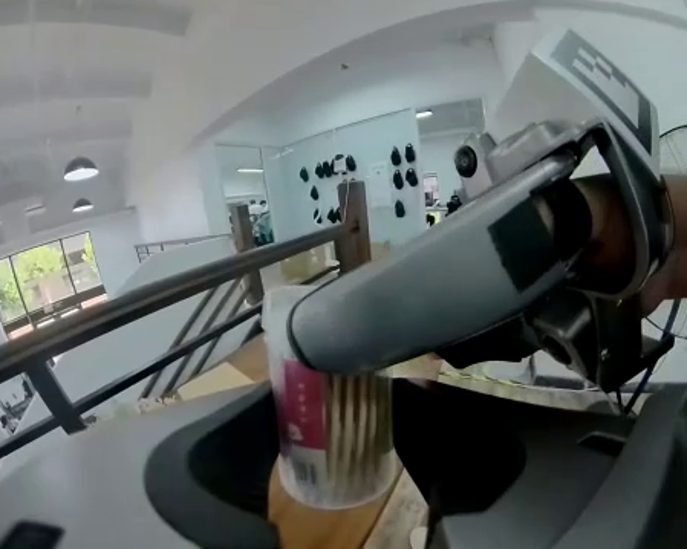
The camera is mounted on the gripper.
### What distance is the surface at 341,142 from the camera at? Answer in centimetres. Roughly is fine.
336 cm

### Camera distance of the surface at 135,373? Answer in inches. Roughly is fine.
21 in

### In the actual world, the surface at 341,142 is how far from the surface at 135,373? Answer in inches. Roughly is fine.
148 in

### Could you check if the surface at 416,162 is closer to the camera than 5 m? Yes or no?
yes

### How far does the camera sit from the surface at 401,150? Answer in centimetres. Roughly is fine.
297 cm

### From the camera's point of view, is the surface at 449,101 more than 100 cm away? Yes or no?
yes

